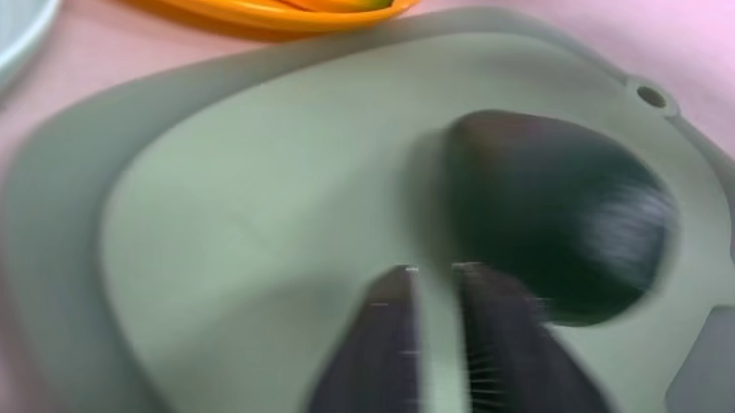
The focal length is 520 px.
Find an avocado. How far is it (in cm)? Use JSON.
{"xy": [560, 228], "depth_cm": 14.4}
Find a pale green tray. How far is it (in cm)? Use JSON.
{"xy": [231, 220], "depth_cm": 15.0}
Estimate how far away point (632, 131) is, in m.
0.271
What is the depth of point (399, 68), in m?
0.231
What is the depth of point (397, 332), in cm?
7.4
